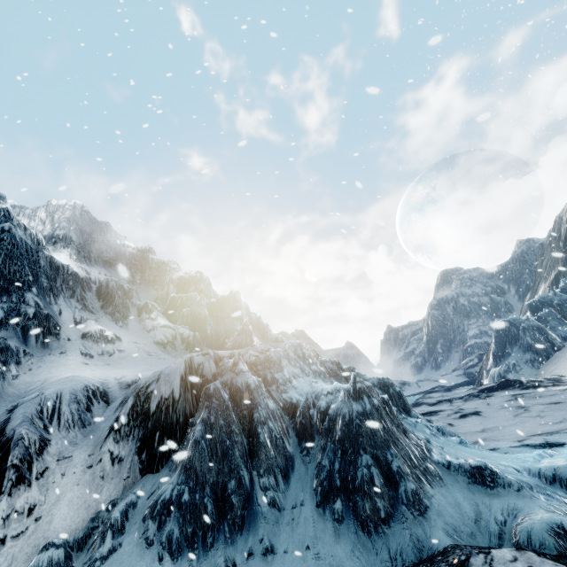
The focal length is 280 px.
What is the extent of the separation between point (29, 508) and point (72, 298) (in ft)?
56.4

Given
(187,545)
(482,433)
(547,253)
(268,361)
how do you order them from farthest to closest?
(547,253)
(482,433)
(268,361)
(187,545)

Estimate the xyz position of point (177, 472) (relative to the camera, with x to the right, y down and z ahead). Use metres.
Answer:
(-2.47, 4.41, 6.61)

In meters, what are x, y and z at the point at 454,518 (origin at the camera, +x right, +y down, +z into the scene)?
(3.15, 4.34, 5.23)

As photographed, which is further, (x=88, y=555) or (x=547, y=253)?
(x=547, y=253)

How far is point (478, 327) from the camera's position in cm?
6931

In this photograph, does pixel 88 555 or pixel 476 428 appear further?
pixel 476 428

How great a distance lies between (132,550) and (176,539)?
2.70 feet

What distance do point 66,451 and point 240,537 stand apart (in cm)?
508

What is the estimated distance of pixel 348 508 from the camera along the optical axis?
18.5ft

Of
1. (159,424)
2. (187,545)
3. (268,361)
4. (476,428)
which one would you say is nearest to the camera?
(187,545)

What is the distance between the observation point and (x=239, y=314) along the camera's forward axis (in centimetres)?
2850

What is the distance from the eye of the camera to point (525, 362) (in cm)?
3139

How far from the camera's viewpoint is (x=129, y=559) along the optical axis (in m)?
5.22

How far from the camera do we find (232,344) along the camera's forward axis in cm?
2364

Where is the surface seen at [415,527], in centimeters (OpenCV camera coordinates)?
(238, 442, 513)

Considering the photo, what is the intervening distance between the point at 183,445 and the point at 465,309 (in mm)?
86702

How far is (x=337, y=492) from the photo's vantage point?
590cm

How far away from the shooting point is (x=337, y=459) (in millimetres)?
6477

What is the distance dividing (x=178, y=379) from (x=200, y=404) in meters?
1.00

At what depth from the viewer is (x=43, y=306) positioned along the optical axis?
16.5m

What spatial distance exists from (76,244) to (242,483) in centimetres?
3082

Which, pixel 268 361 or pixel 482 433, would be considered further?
pixel 482 433
